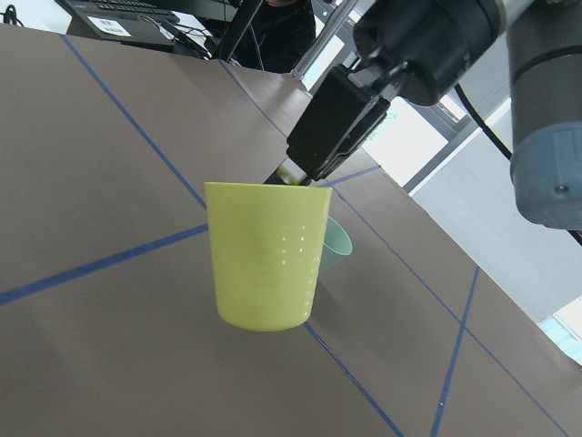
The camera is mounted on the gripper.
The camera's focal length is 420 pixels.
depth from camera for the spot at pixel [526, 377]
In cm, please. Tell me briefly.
It's roughly 88 centimetres from the lens.
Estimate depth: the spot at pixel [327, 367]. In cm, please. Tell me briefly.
Approximately 52 centimetres.
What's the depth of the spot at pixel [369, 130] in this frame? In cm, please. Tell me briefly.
Maybe 28 centimetres.
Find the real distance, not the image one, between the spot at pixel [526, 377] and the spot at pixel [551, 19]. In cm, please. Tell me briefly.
The distance is about 81 centimetres.
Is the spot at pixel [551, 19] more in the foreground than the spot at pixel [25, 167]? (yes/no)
Yes.
